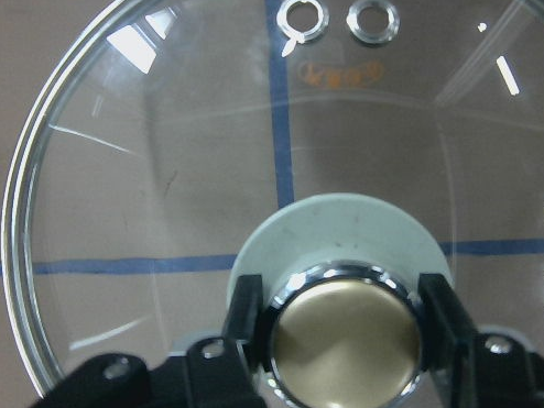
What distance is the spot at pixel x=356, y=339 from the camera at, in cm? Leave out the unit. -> 12.7
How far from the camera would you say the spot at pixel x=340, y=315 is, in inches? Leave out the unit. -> 5.0
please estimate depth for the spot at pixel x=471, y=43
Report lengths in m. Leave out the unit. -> 0.268
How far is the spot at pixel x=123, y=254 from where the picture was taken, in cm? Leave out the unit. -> 31.8
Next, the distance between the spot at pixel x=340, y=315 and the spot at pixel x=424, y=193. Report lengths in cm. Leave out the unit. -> 18.8
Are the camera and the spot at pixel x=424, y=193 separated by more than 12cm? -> Yes.
